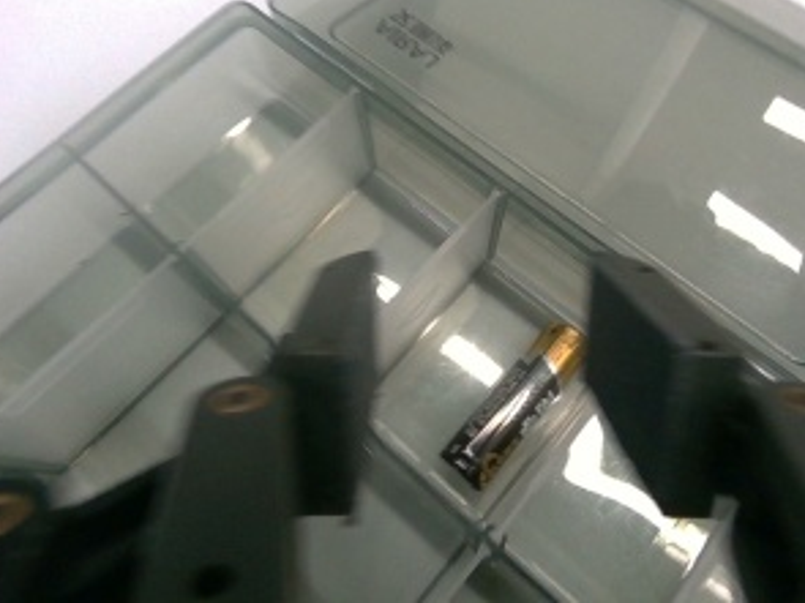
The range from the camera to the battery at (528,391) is 15.6 centimetres.
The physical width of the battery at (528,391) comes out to 1.3 centimetres.
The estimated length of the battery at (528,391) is 4.9 centimetres.
